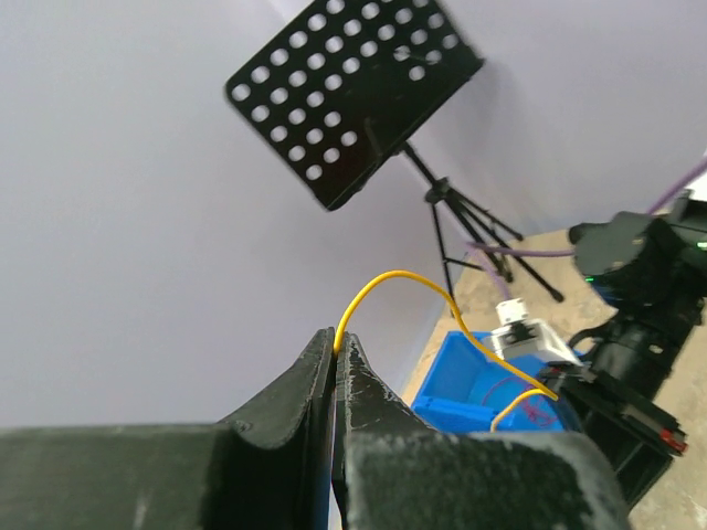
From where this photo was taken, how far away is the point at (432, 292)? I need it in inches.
44 in from the camera.
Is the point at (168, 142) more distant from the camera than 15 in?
yes
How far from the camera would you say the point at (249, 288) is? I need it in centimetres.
84 cm, roughly.
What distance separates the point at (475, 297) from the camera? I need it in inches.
Its depth is about 41 in.
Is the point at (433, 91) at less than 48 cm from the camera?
no
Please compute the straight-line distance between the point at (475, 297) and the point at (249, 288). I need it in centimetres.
That's roughly 53 cm.
